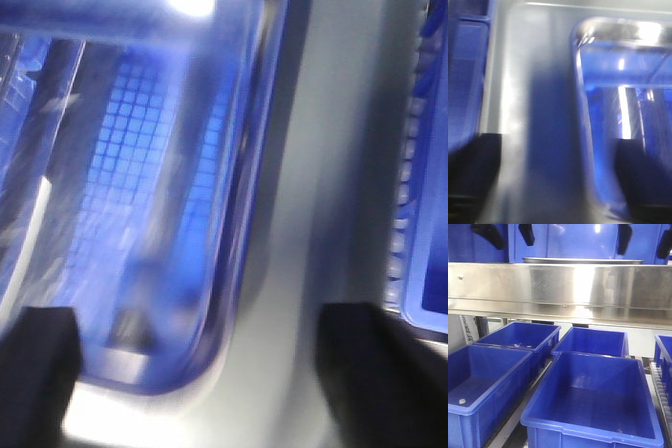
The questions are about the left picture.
1. Estimate how far from the lens the tray seen at (76, 186) is. (in inches) Answer in JSON.
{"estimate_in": 9}
2. What distance is there between the tray seen at (76, 186) and the point at (225, 437) in inches? Answer in JSON.
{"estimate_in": 5}
3. In this picture, how far from the camera is the point at (225, 437) in inches? Answer in JSON.
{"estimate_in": 8}
4. Under 3.9 inches from the camera, the point at (291, 261)? Answer in JSON.
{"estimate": false}
5. What distance is the point at (34, 136) from the camera at in inches? Answer in JSON.
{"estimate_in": 10}
6. Find out if the point at (287, 226) is farther than 4.3 inches from the camera
Answer in JSON.
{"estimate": true}
